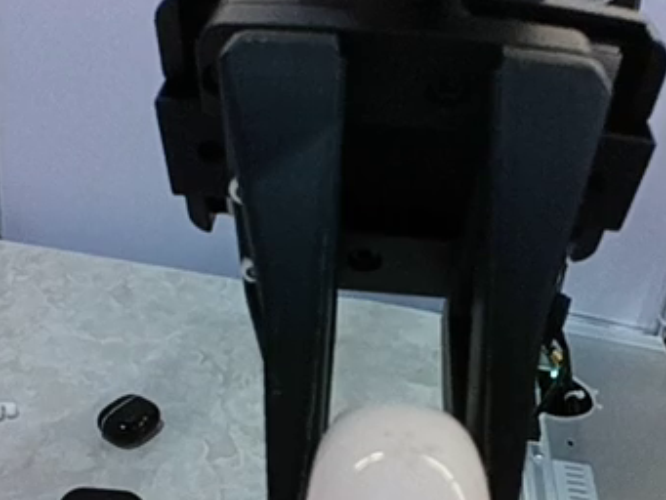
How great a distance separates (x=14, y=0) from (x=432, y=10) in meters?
0.935

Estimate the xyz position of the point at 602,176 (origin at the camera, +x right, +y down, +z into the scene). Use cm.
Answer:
(5.9, -1.7, 13.8)

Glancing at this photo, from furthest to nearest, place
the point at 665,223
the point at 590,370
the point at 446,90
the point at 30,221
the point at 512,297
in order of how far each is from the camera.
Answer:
the point at 30,221
the point at 665,223
the point at 590,370
the point at 446,90
the point at 512,297

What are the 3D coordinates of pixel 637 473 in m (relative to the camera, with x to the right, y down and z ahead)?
(0.289, 0.209, 0.559)

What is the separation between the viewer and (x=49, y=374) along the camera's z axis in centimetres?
61.7

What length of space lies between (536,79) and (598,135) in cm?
1.3

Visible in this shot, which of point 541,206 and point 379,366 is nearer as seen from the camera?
point 541,206

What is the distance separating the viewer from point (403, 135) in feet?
0.428

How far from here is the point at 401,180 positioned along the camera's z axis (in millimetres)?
137

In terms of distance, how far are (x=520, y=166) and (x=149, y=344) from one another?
2.105 ft

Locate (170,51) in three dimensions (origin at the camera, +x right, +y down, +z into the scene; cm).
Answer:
(-3.2, -3.9, 12.6)

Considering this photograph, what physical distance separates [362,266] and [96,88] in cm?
83.2

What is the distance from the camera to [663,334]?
83.6cm

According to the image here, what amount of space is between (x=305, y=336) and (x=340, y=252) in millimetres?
58

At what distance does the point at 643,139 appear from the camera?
0.130 meters

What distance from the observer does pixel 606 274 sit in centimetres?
83.6

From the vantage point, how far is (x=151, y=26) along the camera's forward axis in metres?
0.830

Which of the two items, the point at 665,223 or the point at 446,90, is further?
the point at 665,223

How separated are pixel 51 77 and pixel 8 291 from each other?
320 mm

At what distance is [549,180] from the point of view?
0.312 ft

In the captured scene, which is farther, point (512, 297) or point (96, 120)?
point (96, 120)

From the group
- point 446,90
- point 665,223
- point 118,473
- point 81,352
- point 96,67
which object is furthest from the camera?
point 96,67

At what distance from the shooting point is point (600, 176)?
0.138 metres
